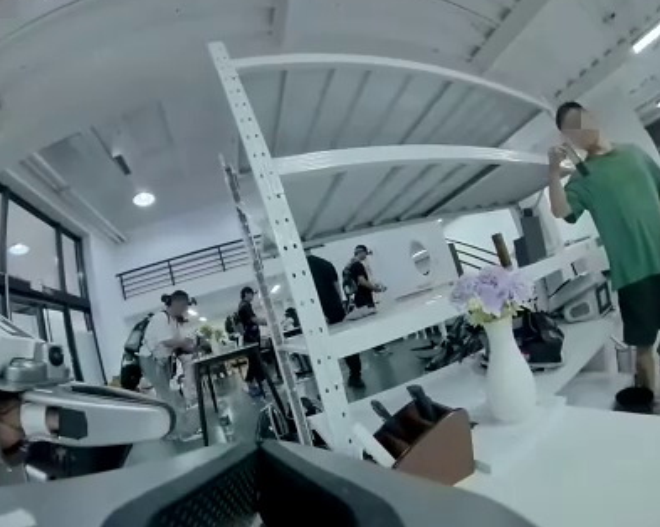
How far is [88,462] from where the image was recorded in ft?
0.320

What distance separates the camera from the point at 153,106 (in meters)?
3.068

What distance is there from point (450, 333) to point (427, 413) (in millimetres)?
2825

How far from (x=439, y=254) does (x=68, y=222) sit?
23.397ft

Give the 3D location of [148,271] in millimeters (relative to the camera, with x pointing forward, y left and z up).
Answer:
(5340, 4478, -25)

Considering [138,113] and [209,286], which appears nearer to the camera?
[138,113]

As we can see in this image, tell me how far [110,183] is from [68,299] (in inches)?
99.06

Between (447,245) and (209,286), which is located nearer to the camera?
(447,245)

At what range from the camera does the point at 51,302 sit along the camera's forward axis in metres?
2.796

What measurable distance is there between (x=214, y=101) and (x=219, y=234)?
3.305m

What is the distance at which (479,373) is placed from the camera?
1004mm

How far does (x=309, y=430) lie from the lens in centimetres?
93.9

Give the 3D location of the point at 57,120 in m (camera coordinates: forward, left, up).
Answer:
(0.913, 1.502, 0.991)

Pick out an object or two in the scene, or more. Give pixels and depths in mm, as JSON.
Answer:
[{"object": "holder", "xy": [440, 440], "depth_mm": 320}]

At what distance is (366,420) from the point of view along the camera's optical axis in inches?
32.56

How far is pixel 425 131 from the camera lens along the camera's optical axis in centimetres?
143.8

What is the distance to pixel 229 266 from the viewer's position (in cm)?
595.9

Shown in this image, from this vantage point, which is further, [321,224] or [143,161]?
[143,161]
